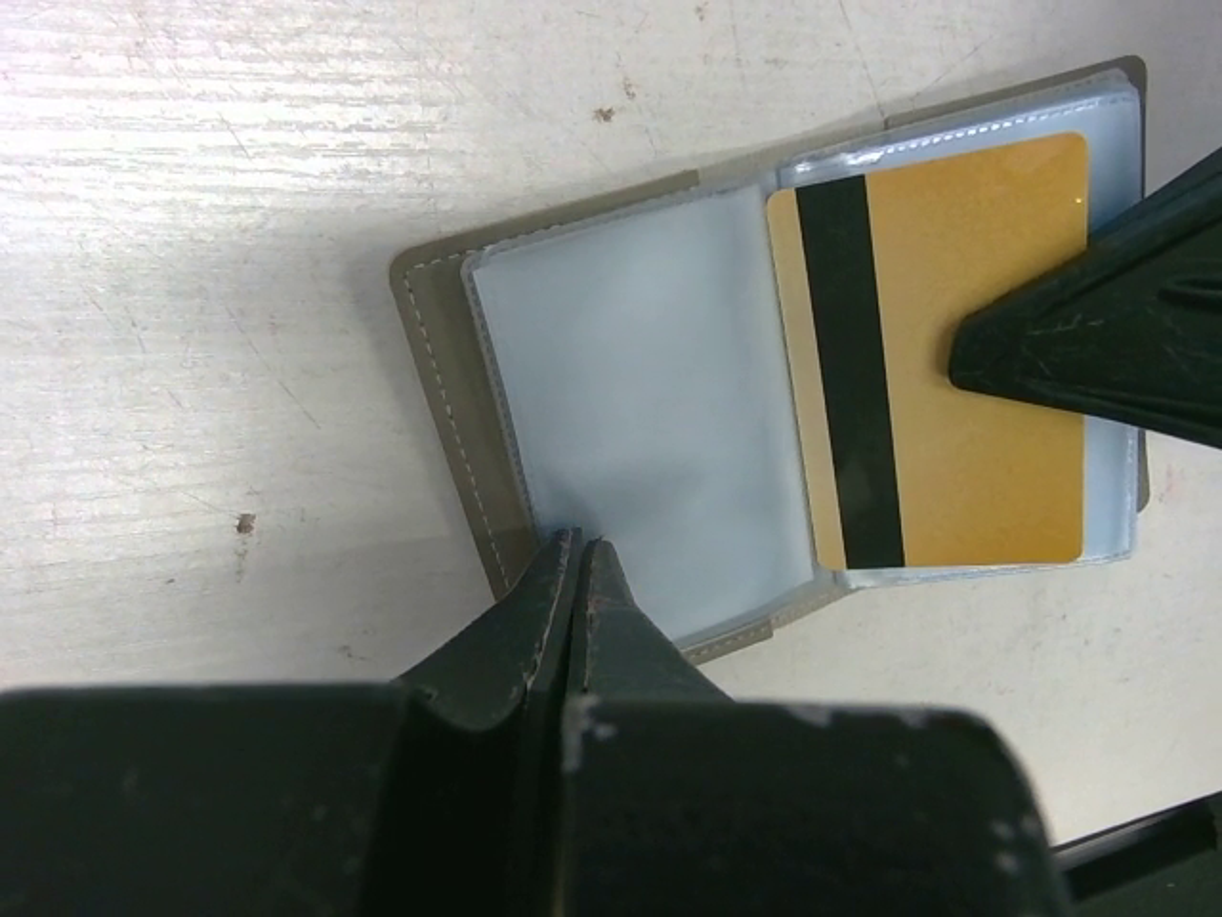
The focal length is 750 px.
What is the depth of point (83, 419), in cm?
12.0
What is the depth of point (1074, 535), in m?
0.149
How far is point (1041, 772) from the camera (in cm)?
23.4
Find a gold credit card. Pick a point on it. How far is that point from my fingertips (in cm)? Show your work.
Where the fingertips would meet: pixel (581, 553), depth ≈ 14.9 cm
Gold credit card: pixel (930, 472), depth ≈ 15.3 cm
Ahead = object depth − fingertip depth = 15.3 − 14.9 = 0.4 cm
Right of the fingertips ≈ 7.1 cm
Down from the fingertips ≈ -1.6 cm
Straight-line distance = √(ahead² + right² + down²) = √(0.4² + 7.1² + (-1.6)²) = 7.3 cm
